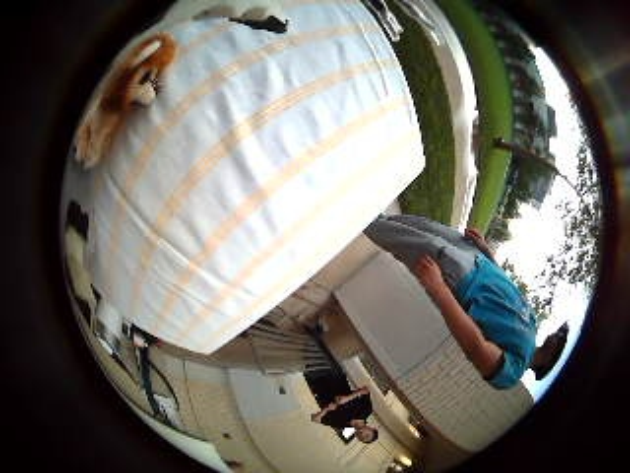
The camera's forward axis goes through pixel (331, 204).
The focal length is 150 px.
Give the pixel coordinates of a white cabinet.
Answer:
(414, 345)

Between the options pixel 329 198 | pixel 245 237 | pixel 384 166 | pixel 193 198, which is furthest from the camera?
pixel 384 166

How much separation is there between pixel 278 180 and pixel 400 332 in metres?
1.59

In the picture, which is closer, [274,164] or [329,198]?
[274,164]

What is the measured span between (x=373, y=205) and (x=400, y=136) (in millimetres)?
127

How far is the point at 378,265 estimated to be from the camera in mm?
1607

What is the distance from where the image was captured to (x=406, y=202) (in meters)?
1.44

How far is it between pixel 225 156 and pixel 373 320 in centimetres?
166.5

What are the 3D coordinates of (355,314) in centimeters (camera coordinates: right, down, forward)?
(28.9, 101.5, 139.3)

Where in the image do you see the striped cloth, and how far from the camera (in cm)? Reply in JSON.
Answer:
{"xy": [256, 168], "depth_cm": 14.1}

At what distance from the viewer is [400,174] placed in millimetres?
250

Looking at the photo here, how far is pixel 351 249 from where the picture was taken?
146.8cm

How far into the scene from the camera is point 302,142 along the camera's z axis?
15.1 cm

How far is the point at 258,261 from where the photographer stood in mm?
189

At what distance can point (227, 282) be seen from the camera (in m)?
0.18

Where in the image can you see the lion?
(123, 89)

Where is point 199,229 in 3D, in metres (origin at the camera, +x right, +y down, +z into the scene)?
(-0.146, 0.012, 0.134)

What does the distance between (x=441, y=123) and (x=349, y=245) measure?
173.0cm

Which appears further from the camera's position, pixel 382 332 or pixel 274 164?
pixel 382 332

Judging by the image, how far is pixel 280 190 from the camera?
164mm
